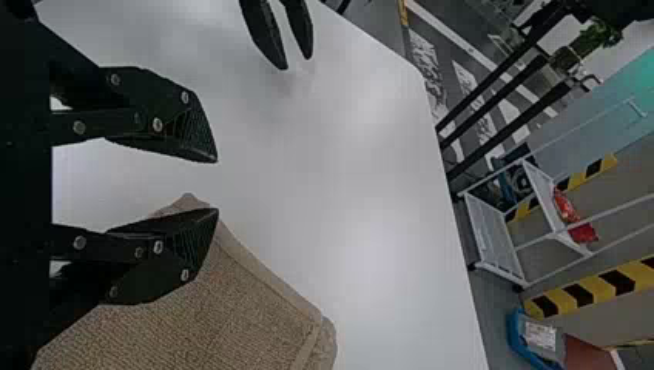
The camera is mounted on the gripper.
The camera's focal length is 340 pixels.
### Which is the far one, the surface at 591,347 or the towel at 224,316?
surface at 591,347

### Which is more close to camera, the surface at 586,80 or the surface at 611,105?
surface at 611,105

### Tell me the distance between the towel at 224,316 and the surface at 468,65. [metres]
4.99

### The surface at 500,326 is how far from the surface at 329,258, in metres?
1.79

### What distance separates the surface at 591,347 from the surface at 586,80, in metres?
6.59

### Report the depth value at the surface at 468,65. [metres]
4.53

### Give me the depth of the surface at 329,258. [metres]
0.36

